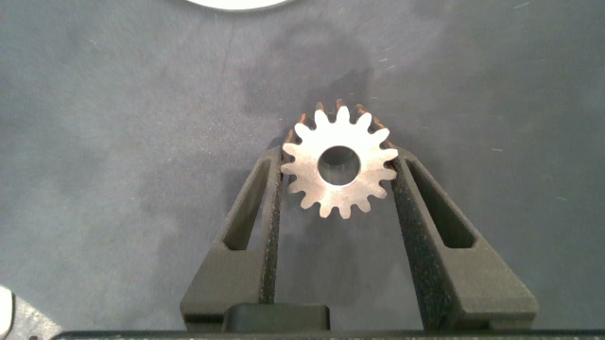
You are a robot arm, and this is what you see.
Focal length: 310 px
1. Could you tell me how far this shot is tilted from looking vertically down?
17°
